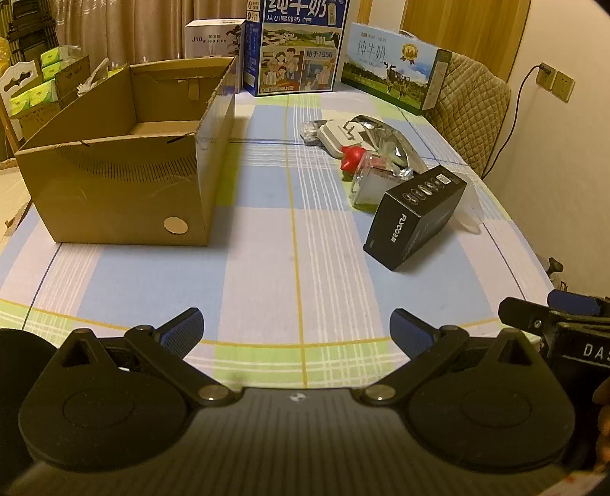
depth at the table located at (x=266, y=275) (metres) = 0.272
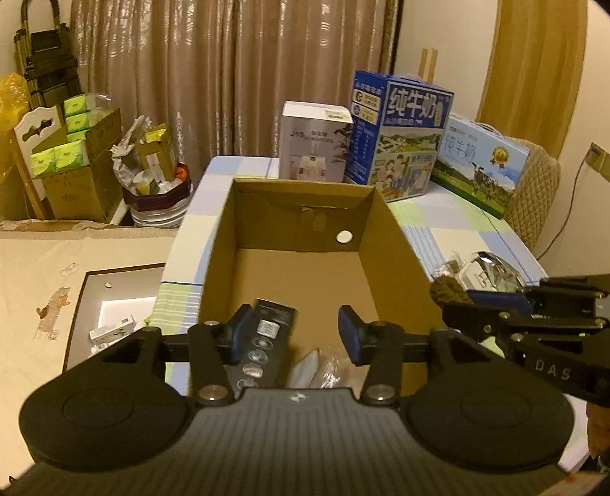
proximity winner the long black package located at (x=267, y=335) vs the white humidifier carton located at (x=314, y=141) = long black package
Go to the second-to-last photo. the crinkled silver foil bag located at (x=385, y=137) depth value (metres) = 0.444
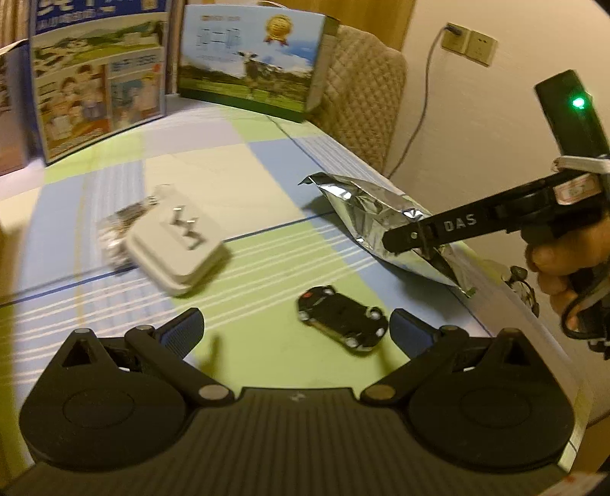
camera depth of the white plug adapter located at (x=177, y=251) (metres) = 0.180
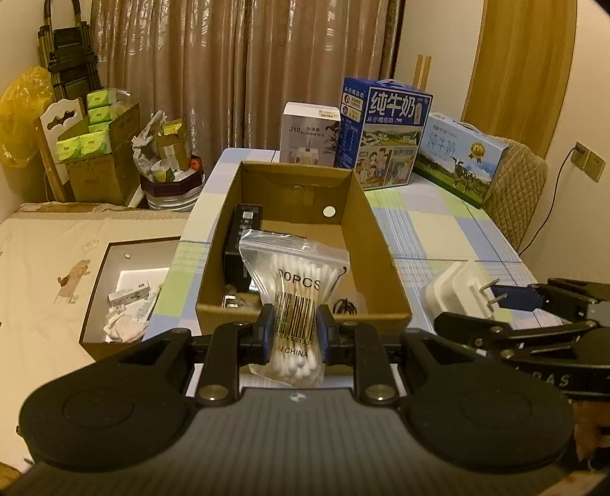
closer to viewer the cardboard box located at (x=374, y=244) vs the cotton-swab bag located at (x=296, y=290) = cotton-swab bag
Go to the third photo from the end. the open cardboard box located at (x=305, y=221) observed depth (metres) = 0.430
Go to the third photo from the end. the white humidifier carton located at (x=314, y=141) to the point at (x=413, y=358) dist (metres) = 0.484
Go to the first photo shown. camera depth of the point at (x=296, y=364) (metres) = 0.214
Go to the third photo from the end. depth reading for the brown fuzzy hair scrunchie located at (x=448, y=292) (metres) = 0.173
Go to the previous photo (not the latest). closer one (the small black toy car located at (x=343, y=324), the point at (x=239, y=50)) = small black toy car located at (x=343, y=324)
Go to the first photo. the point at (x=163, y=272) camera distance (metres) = 0.257
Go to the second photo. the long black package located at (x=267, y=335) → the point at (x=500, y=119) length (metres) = 0.923
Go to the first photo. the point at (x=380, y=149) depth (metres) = 0.469
